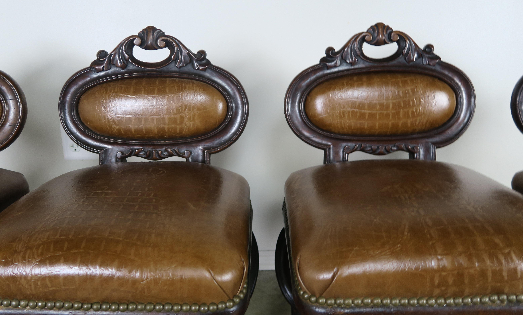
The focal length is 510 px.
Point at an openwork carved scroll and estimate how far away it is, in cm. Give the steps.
Location: (379, 39)
Edges: (326, 50), (432, 46)
Apparent span = sqrt((432 - 326)^2 + (50 - 46)^2) = 106 px
Actual span ≈ 22.3 cm
Distance = focal length * actual span / apparent span = 510 * 22.3 / 106 = 107.3 cm
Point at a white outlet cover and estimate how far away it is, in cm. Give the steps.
Location: (75, 149)
Edges: (60, 131), (96, 159)
Apparent span = sqrt((96 - 60)^2 + (159 - 131)^2) = 46 px
Actual span ≈ 11.8 cm
Distance = focal length * actual span / apparent span = 510 * 11.8 / 46 = 130.8 cm
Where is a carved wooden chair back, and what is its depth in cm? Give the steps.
Location: (380, 100)
Edges: (285, 103), (475, 96)
Apparent span = sqrt((475 - 285)^2 + (103 - 96)^2) = 190 px
Actual span ≈ 39.8 cm
Distance = focal length * actual span / apparent span = 510 * 39.8 / 190 = 106.8 cm
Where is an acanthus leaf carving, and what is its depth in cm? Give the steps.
Location: (150, 44)
Edges: (96, 54), (203, 50)
Apparent span = sqrt((203 - 96)^2 + (54 - 50)^2) = 107 px
Actual span ≈ 22.5 cm
Distance = focal length * actual span / apparent span = 510 * 22.5 / 107 = 107.2 cm
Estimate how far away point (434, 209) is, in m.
0.791
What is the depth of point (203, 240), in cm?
75.0
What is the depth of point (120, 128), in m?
1.066
